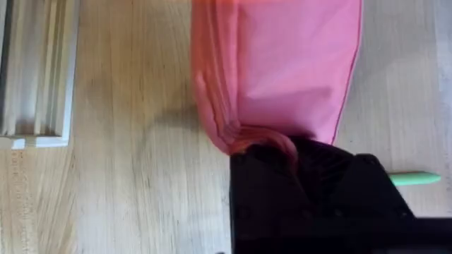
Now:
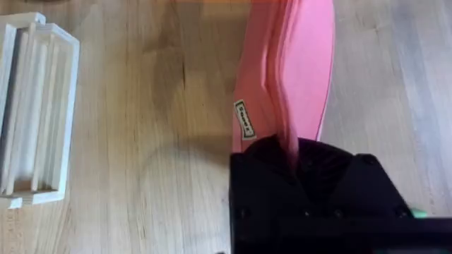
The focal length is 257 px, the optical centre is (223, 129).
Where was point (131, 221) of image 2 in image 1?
[136, 170]
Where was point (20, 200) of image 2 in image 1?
[22, 141]
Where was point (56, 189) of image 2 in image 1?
[60, 135]
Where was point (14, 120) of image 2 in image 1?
[13, 59]
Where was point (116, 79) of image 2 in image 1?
[120, 22]
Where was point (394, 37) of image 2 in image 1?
out of view
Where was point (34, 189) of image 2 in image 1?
[37, 132]
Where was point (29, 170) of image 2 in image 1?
[31, 113]
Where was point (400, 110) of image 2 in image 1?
[427, 68]
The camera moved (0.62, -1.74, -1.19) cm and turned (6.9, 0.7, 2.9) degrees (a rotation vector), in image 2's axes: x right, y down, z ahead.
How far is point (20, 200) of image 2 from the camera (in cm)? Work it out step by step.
In image 1: (22, 141)
Lens distortion: small
With the camera's turn undone = (22, 141) rotated by (-6.9, -0.7, -2.9) degrees = (15, 183)
Parallax in y = 183 - 200 = -17 px
Pixels from centre = 183 - 129 = 54 px
Depth = (focal length * move down - pixels from centre * move ahead) / parallax = (257 * (-1.74) - 54 * (-1.19)) / (-17) = (-447.18 - (-64.26)) / (-17) = -382.92 / (-17) = 22.5 cm
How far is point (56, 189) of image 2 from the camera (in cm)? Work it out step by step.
In image 1: (60, 135)
Lens distortion: small
With the camera's turn undone = (60, 135) rotated by (-6.9, -0.7, -2.9) degrees = (55, 175)
Parallax in y = 175 - 189 = -14 px
Pixels from centre = 175 - 129 = 46 px
Depth = (focal length * move down - pixels from centre * move ahead) / parallax = (257 * (-1.74) - 46 * (-1.19)) / (-14) = (-447.18 - (-54.74)) / (-14) = -392.44 / (-14) = 28.0 cm
